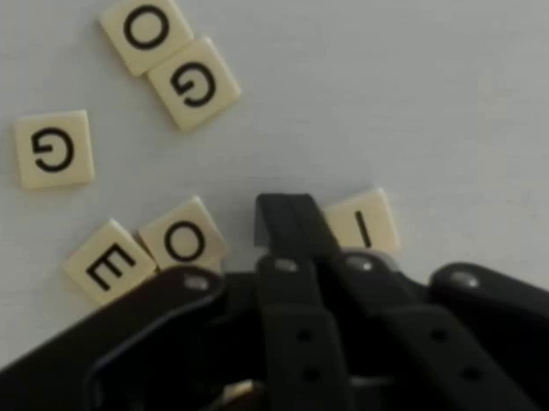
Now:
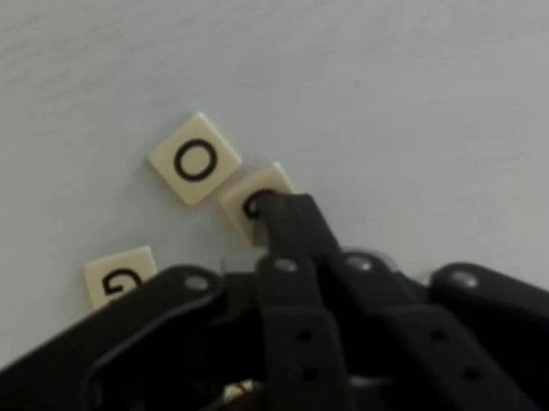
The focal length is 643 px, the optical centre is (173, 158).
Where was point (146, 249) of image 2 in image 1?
[83, 113]
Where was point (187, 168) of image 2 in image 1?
[137, 34]
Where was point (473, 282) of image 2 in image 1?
on the gripper
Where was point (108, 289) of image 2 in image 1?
[37, 147]
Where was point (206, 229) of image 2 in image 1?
[150, 101]
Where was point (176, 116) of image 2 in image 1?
out of view
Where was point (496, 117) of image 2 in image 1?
[456, 37]
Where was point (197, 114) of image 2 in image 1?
out of view
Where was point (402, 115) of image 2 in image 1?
[363, 18]
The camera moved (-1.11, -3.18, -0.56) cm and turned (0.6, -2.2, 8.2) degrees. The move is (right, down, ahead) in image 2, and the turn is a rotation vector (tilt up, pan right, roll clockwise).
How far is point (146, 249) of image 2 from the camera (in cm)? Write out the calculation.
In image 1: (83, 113)
Lens distortion: small
Corrected for the turn = (83, 113) rotated by (-0.6, 2.2, -8.2) degrees = (103, 131)
Parallax in y = 131 - 249 = -118 px
Pixels from centre = 131 - 158 = -27 px
Depth = (focal length * move down - pixels from centre * move ahead) / parallax = (643 * (-3.18) - (-27) * (-0.56)) / (-118) = (-2044.74 - 15.12) / (-118) = -2059.86 / (-118) = 17.5 cm
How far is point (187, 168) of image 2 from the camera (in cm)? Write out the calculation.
In image 1: (137, 34)
Lens distortion: small
Corrected for the turn = (137, 34) rotated by (-0.6, 2.2, -8.2) degrees = (145, 46)
Parallax in y = 46 - 168 = -122 px
Pixels from centre = 46 - 158 = -112 px
Depth = (focal length * move down - pixels from centre * move ahead) / parallax = (643 * (-3.18) - (-112) * (-0.56)) / (-122) = (-2044.74 - 62.72) / (-122) = -2107.46 / (-122) = 17.3 cm
